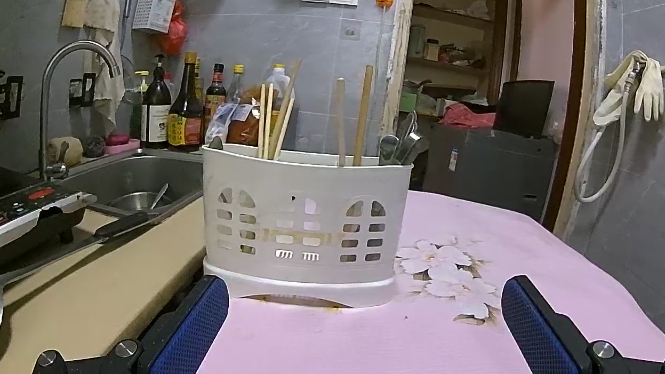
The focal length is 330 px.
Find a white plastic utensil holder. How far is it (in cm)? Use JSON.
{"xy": [293, 225], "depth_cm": 25.9}
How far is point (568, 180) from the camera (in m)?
1.041
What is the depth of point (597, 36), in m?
0.872
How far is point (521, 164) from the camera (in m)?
1.383
